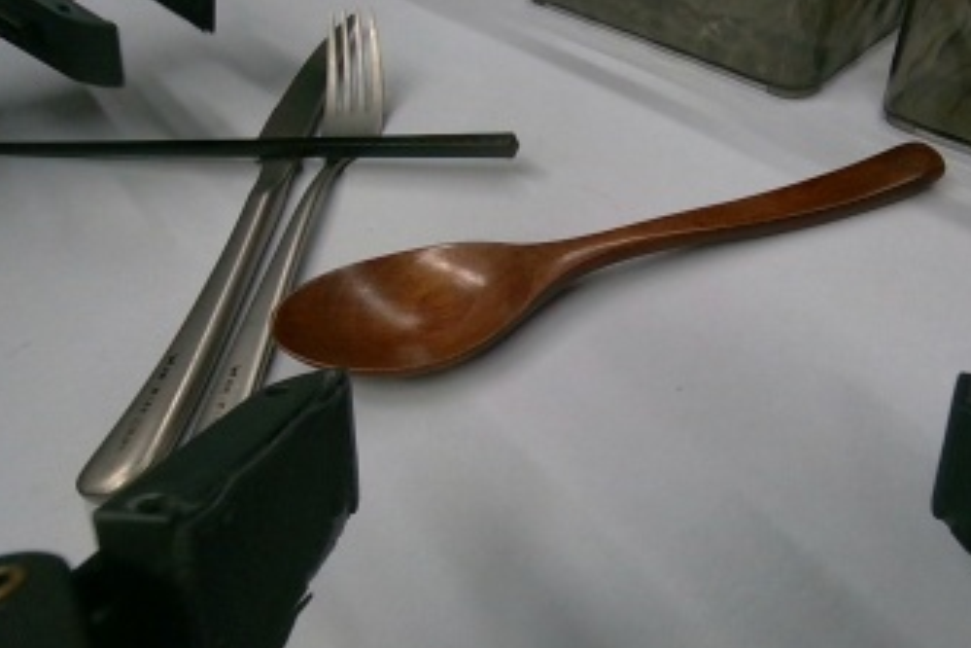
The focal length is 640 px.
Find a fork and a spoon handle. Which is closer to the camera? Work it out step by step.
Fork: pixel (354, 62), depth ≈ 26.1 cm
Spoon handle: pixel (896, 173), depth ≈ 17.1 cm
Depths: 17.1 < 26.1
Answer: spoon handle
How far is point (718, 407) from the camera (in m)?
0.141
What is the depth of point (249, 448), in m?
0.063
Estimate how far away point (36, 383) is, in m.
0.180
